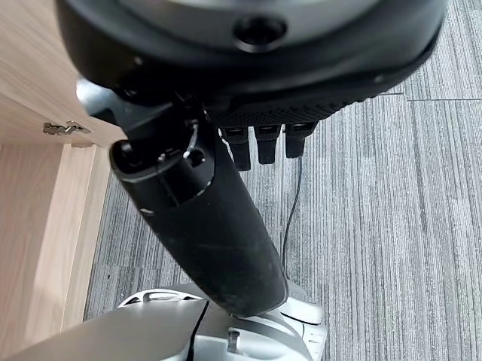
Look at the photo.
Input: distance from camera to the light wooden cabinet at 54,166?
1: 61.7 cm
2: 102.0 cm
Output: 1
